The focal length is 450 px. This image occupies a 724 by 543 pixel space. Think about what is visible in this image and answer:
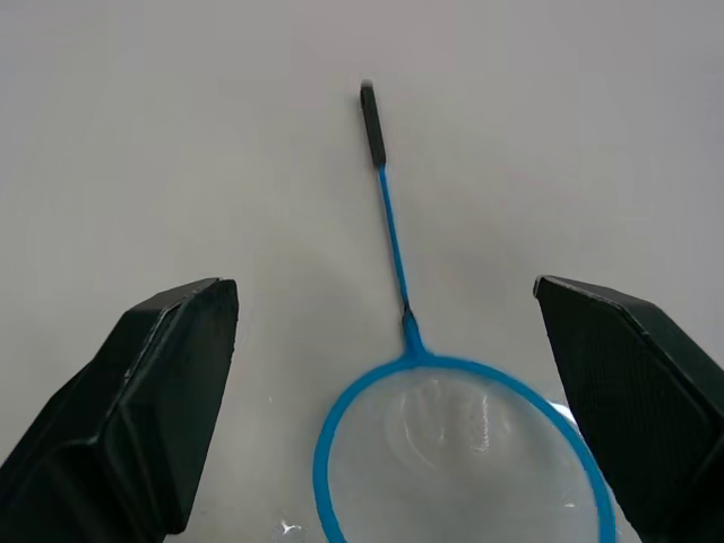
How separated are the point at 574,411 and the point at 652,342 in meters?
0.029

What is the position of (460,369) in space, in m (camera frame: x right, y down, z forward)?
(0.029, 0.028, 0.127)

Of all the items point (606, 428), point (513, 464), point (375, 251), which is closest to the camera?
point (606, 428)

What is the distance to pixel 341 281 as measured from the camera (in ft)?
0.470

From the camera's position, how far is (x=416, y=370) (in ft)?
0.419

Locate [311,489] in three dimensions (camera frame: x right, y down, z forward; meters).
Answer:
(-0.012, 0.055, 0.111)

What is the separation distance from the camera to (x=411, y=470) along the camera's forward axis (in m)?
0.116

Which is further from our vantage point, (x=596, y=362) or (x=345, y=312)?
(x=345, y=312)

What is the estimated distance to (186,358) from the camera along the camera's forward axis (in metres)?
0.070

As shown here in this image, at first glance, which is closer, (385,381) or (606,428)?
(606,428)

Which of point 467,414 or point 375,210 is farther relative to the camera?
point 375,210

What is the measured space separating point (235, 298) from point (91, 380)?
43 mm

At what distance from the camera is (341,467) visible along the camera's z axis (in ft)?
0.380

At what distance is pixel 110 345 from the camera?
6.3 centimetres

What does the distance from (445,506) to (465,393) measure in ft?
0.096

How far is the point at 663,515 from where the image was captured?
0.203 feet

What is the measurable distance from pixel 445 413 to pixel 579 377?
0.047 m

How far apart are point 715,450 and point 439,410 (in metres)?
0.073

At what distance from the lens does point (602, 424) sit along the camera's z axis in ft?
0.246

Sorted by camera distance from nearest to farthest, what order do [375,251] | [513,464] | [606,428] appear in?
[606,428]
[513,464]
[375,251]

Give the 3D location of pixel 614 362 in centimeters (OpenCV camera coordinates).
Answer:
(4.1, 1.5, 7.1)

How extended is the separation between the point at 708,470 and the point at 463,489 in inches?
2.71

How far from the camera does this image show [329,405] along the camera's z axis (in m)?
0.125
